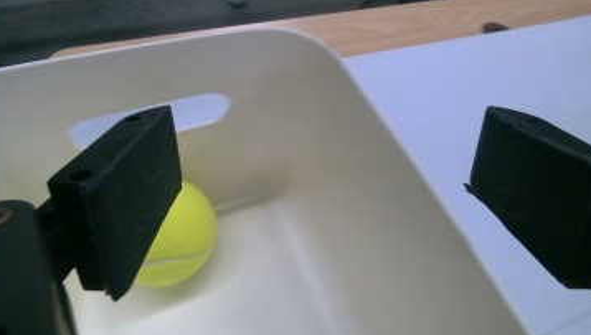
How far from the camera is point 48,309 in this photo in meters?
0.048

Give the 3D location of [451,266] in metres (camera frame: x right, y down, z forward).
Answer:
(0.059, 0.037, 0.135)

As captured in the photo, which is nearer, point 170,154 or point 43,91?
point 170,154

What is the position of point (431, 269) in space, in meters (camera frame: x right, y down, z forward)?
(0.056, 0.042, 0.148)

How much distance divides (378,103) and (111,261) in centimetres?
31.9

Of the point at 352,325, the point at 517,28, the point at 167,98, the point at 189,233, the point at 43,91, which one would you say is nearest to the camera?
the point at 43,91

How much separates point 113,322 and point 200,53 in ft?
0.574

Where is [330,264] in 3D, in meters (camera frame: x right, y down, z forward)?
(0.025, 0.067, 0.248)

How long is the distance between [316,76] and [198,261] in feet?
0.422

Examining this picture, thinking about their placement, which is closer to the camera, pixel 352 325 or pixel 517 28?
pixel 352 325

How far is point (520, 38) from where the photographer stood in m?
0.447

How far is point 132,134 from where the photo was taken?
81 millimetres

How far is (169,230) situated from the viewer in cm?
20.7

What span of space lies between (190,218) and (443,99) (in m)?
0.285

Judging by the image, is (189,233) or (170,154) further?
(189,233)

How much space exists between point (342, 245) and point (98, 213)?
0.175 metres

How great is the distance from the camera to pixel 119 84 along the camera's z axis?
0.170 metres

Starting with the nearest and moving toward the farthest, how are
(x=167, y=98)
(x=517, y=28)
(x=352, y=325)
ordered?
(x=167, y=98) < (x=352, y=325) < (x=517, y=28)

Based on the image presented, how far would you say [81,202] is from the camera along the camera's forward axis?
0.065 metres

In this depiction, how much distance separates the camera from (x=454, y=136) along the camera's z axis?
13.58 inches

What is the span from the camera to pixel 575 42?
0.460 m

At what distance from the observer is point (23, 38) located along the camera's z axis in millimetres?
1233

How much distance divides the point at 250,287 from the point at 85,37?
1369mm
